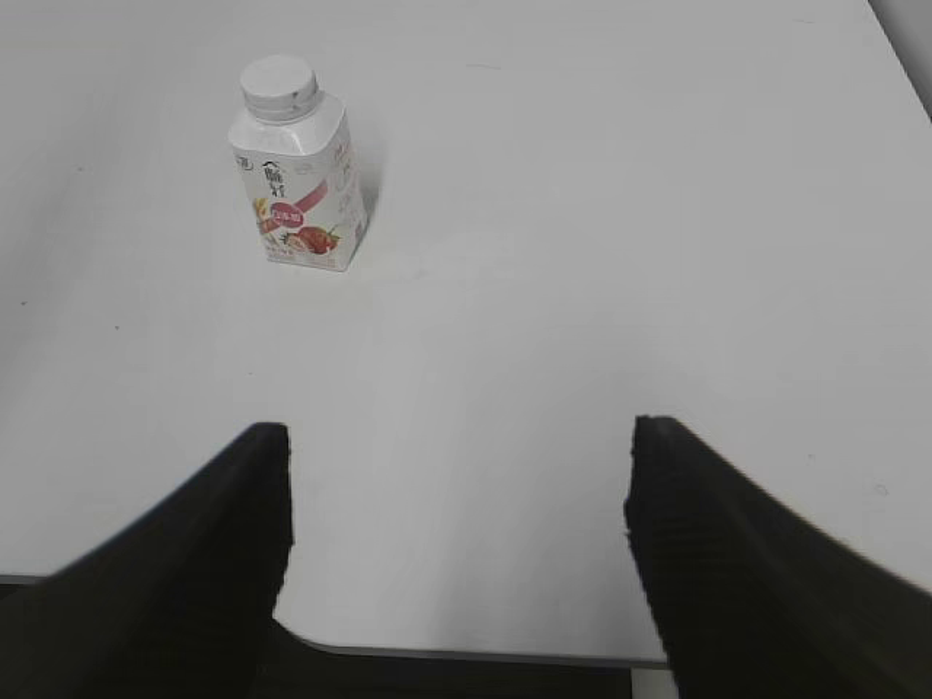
Is the bottle to the right of the fingers? (yes/no)
Answer: No.
Is the cap at x=277, y=85 sitting more than 5 cm off the gripper's centerline? (yes/no)
Answer: Yes.
